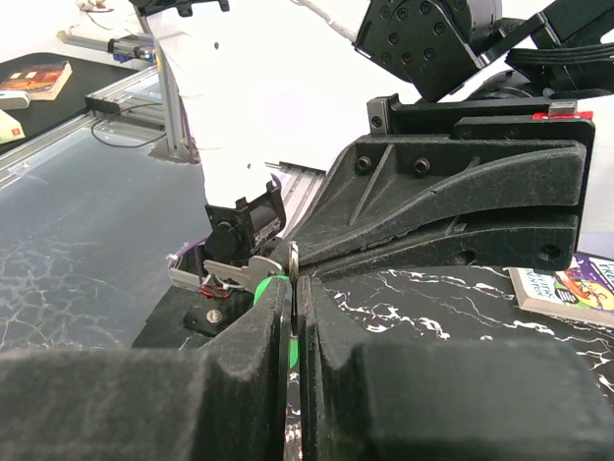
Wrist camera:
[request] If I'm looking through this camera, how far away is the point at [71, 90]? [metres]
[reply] Somewhere near 0.957 m.
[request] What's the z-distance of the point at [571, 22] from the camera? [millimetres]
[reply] I'd say 183 mm.
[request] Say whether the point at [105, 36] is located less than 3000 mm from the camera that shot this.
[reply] yes
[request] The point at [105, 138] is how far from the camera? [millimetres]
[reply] The depth is 807 mm.
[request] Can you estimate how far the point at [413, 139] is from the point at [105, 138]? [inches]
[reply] That's roughly 31.6 in.
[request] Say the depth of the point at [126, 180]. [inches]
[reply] 27.3 in from the camera.
